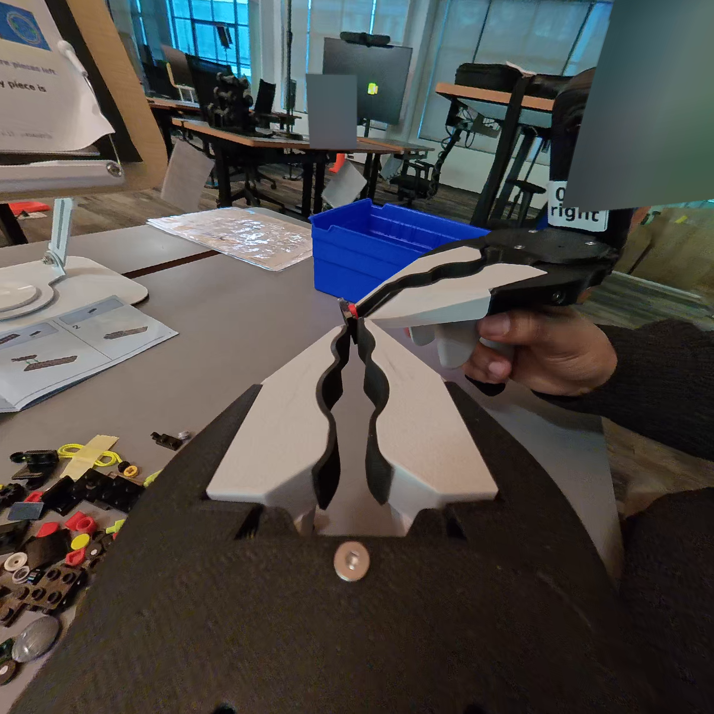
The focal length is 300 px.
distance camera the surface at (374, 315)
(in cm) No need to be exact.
15 centimeters
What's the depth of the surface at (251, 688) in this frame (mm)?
38 millimeters
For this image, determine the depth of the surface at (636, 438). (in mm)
1349 millimeters
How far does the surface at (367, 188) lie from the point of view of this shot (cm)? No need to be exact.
404 centimeters
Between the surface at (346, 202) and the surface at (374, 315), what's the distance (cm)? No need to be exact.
332 centimeters
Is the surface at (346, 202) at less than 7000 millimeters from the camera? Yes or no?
yes
